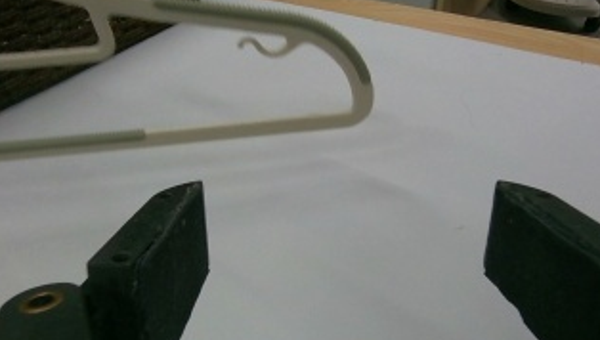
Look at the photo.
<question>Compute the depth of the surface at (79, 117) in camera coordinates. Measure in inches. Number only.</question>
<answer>14.5</answer>
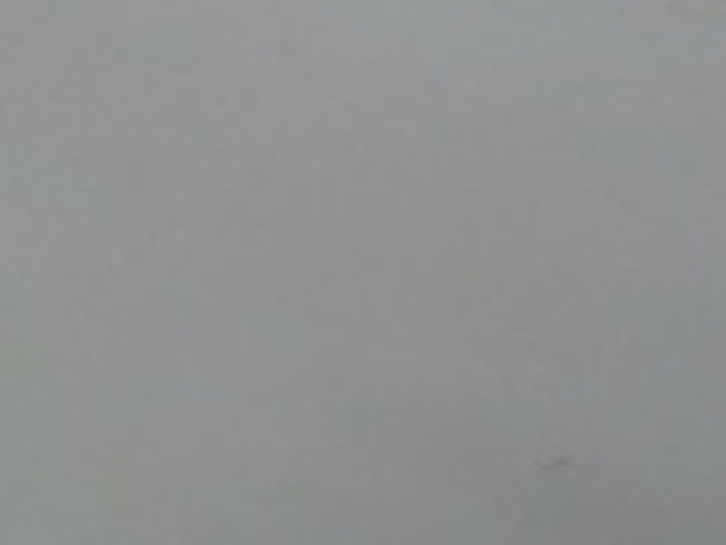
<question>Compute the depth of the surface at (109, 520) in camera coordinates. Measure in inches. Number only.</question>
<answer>9.0</answer>
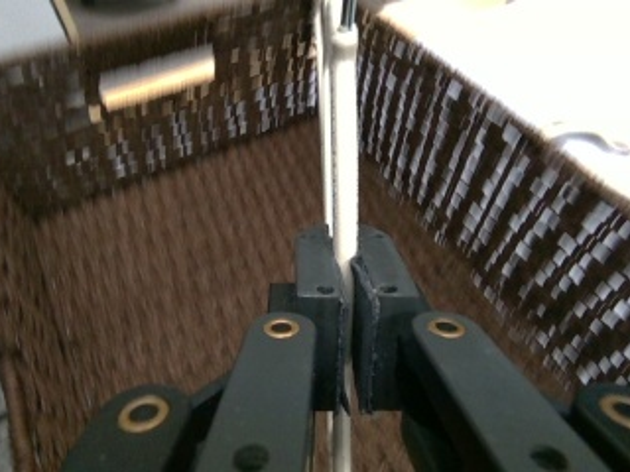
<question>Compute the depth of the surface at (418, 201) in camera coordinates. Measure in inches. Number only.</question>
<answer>12.5</answer>
